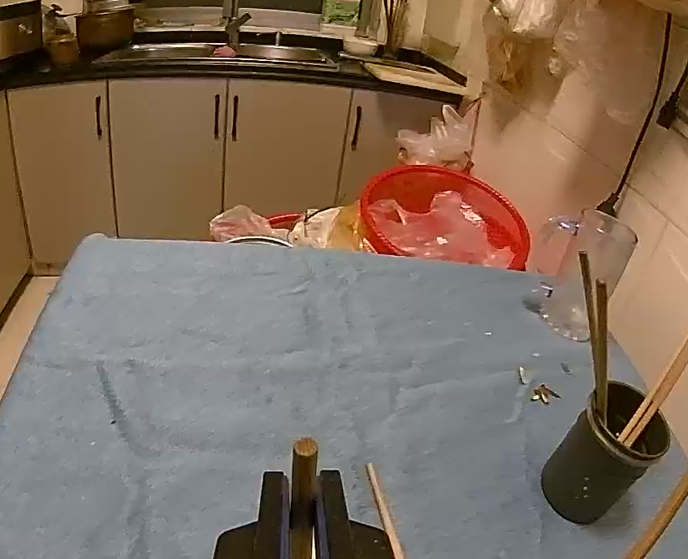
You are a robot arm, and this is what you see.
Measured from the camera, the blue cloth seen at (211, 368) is 43.2 centimetres away.
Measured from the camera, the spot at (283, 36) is 173.2 centimetres away.
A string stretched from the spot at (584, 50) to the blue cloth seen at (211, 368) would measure 70.2 centimetres.
